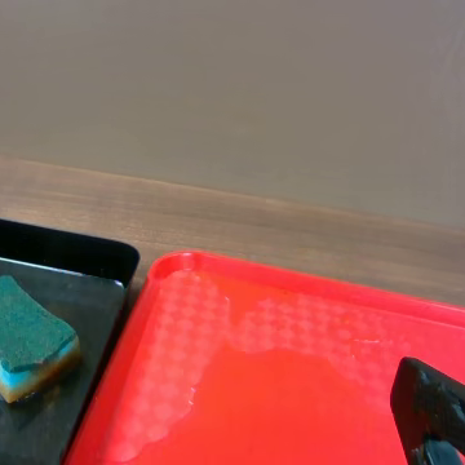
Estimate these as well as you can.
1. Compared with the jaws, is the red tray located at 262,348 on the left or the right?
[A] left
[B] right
B
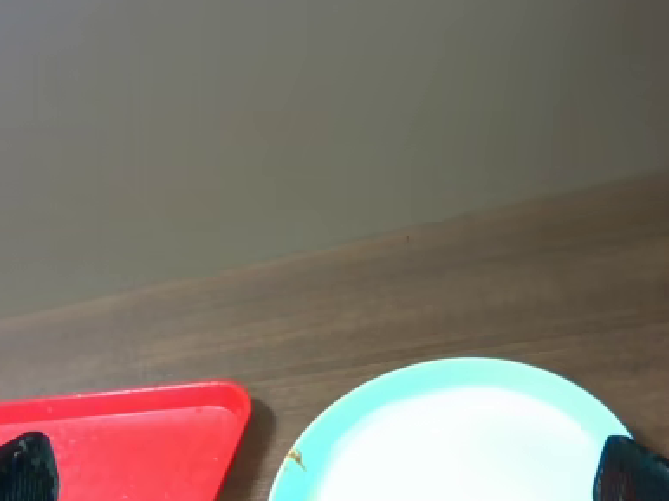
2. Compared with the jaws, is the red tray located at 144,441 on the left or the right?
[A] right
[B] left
B
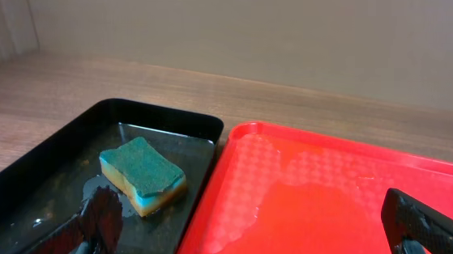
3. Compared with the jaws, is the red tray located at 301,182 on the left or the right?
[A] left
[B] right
B
